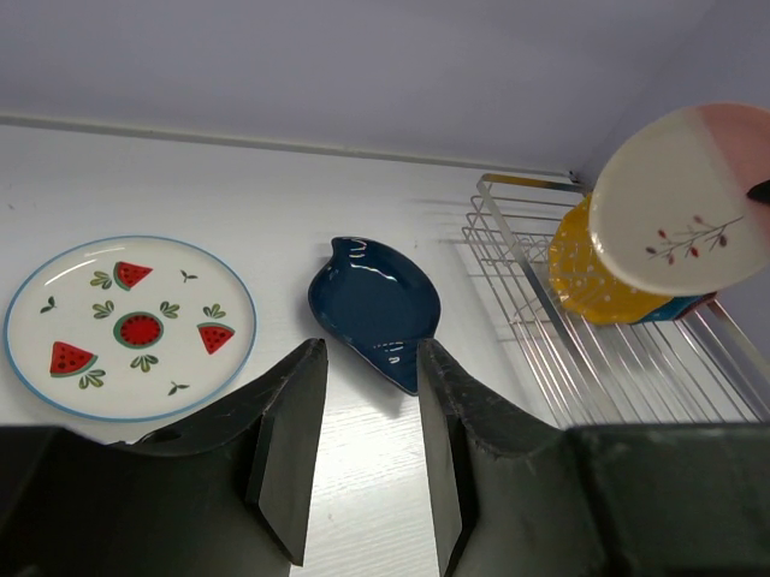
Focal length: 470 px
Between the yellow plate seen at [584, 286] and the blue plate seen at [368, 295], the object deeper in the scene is the yellow plate.
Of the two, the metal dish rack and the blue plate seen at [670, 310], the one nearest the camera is the blue plate.
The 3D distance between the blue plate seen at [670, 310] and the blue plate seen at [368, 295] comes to 0.39 meters.
